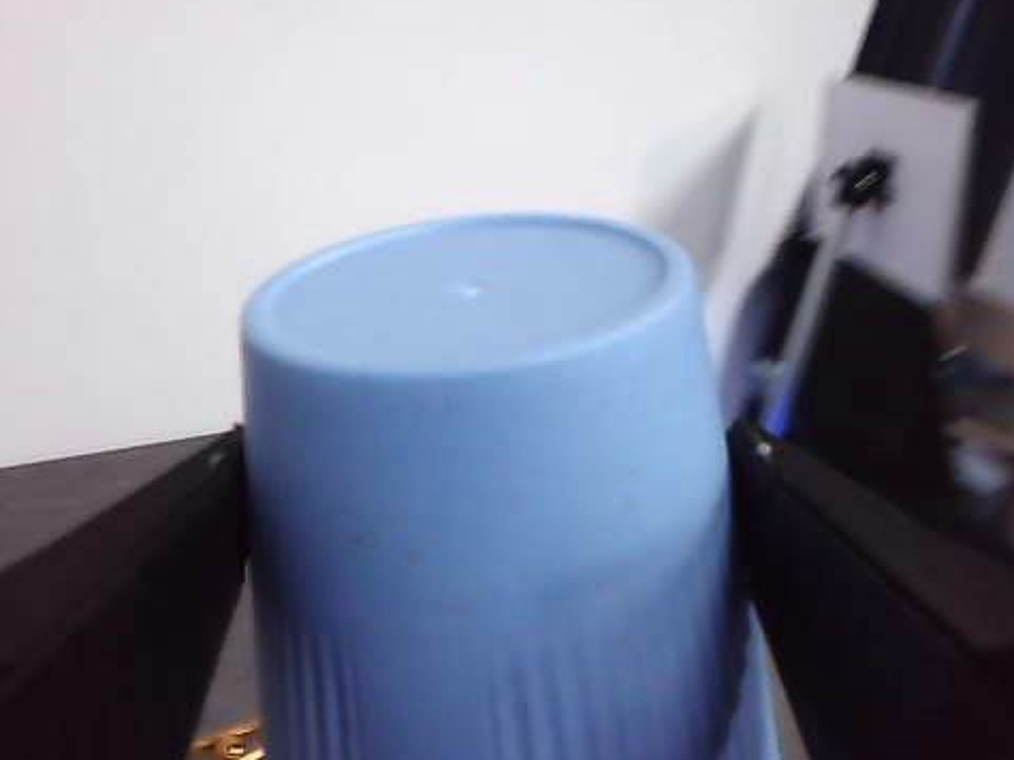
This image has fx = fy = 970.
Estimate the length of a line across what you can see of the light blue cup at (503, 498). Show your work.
True size ≈ 5.7 cm
Endpoints: (250, 516), (727, 484)
Apparent size = sqrt((727 - 250)^2 + (516 - 484)^2) = 478 px
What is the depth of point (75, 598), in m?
0.086
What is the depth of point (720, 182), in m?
1.197
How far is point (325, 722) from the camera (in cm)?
10.5
